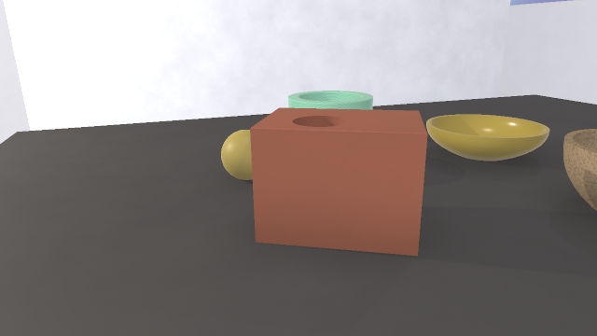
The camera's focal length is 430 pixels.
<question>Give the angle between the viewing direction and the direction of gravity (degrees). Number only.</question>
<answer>72</answer>
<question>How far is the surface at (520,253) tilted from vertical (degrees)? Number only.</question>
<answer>90</answer>
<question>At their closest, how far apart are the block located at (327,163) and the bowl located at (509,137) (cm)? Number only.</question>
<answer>11.9</answer>
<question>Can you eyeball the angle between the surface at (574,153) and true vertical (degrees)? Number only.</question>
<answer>4</answer>
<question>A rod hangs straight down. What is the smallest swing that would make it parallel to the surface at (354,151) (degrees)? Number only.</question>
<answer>0</answer>
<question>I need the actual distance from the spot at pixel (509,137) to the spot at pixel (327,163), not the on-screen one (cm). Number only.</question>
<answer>21.9</answer>
